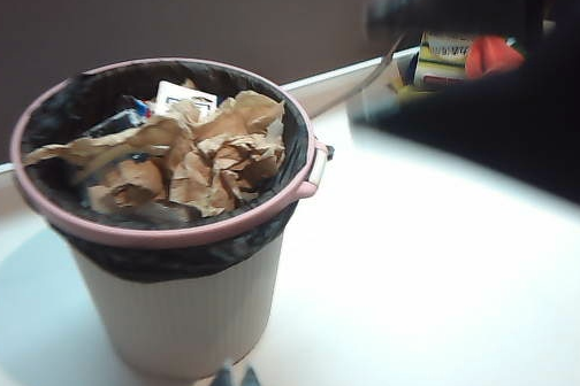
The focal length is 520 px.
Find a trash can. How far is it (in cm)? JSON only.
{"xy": [181, 293], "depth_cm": 43.2}
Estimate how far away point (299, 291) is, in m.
0.649
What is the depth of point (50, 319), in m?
0.598
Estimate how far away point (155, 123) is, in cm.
40.2
